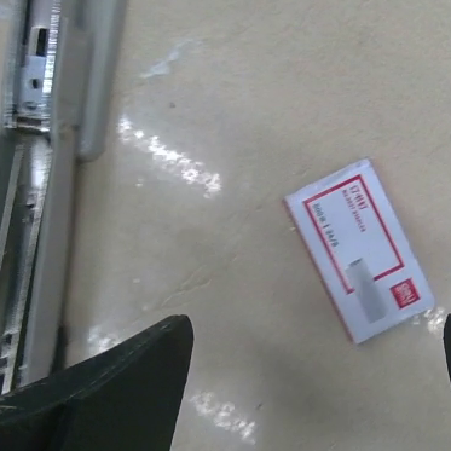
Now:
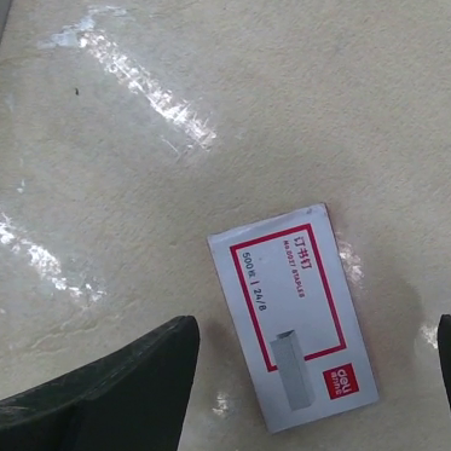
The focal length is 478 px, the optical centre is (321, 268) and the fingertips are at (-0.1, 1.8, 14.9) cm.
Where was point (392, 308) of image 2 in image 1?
[436, 233]
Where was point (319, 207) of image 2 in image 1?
[365, 161]
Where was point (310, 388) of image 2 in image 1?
[382, 303]
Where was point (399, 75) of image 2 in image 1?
[411, 54]
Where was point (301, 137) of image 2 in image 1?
[345, 112]
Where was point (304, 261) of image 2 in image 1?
[360, 204]
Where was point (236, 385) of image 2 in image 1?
[323, 310]
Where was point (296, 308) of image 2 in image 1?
[361, 240]
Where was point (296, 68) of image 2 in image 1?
[333, 61]
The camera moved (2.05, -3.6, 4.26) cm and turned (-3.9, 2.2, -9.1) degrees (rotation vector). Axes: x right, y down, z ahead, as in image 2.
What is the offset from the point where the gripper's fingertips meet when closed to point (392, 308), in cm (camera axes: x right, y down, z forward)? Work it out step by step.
Match in image 1: (436, 233)
Lens distortion: small
Corrected for the turn = (436, 233) rotated by (3.9, -2.2, 9.1) degrees = (424, 218)
Parallax in y = 218 - 308 = -90 px
Pixels from centre = 218 - 268 = -50 px
Depth = (focal length · move down - pixels from centre · move ahead) / parallax = (478 · (-3.6) - (-50) · 4.26) / (-90) = (-1720.8 - (-213)) / (-90) = -1507.8 / (-90) = 16.8 cm
Right of the camera = (x - centre x) · depth / focal length = (392 - 321) · 16.8 / 478 = 2.5 cm
Down from the camera = (y - centre y) · depth / focal length = (308 - 268) · 16.8 / 478 = 1.4 cm
Offset = (right, down, depth) - fingertips = (2.5, 1.4, 16.8) - (-0.1, 1.8, 14.9) = (2.6, -0.4, 1.9) cm
If I closed now, would that point be between the fingertips? maybe
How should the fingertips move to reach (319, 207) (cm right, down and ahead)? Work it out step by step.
Match in image 1: (365, 161)
Lens distortion: small
Corrected for the turn = (365, 161) rotated by (3.9, -2.2, 9.1) degrees = (366, 134)
Parallax in y = 134 - 207 = -73 px
Pixels from centre = 134 - 268 = -134 px
Depth = (focal length · move down - pixels from centre · move ahead) / parallax = (478 · (-3.6) - (-134) · 4.26) / (-73) = (-1720.8 - (-570.84)) / (-73) = -1149.96 / (-73) = 15.8 cm
Right of the camera = (x - centre x) · depth / focal length = (319 - 321) · 15.8 / 478 = -0.1 cm
Down from the camera = (y - centre y) · depth / focal length = (207 - 268) · 15.8 / 478 = -2.0 cm
Offset = (right, down, depth) - fingertips = (-0.1, -2.0, 15.8) - (-0.1, 1.8, 14.9) = (0.0, -3.8, 0.9) cm
If I closed now, would that point be between the fingertips? no
